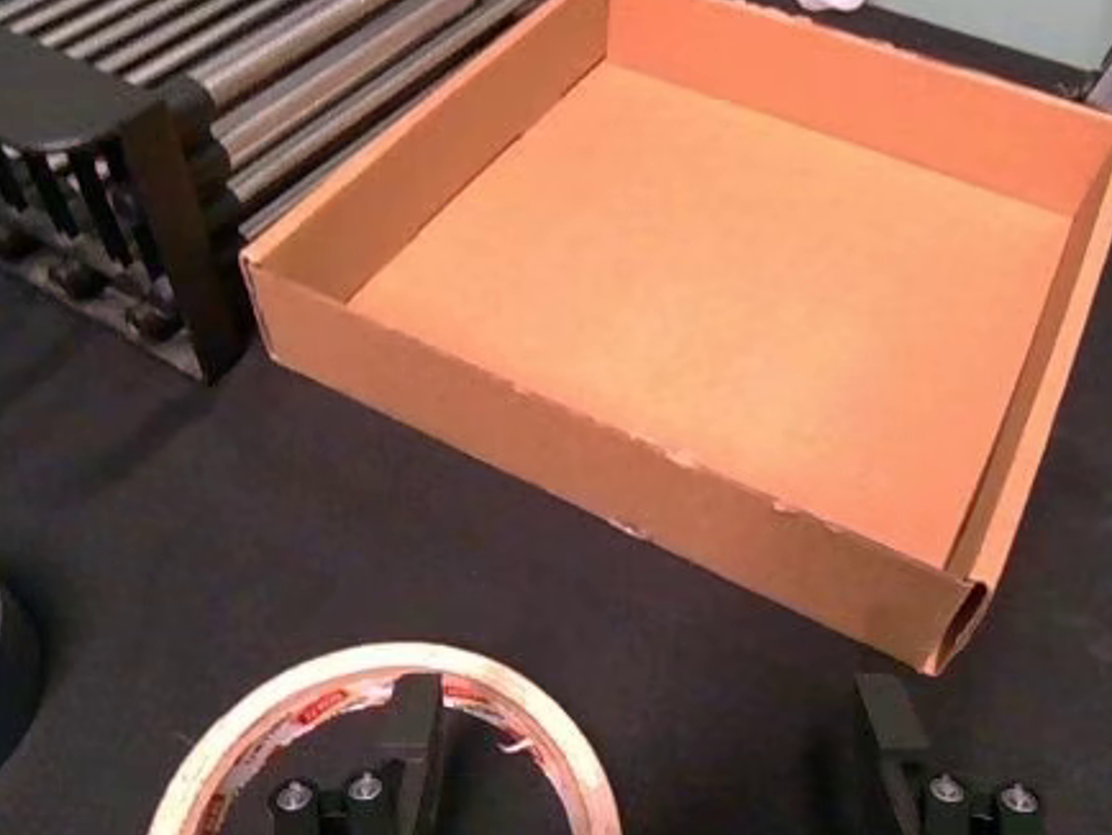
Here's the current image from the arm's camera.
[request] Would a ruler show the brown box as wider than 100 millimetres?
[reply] yes
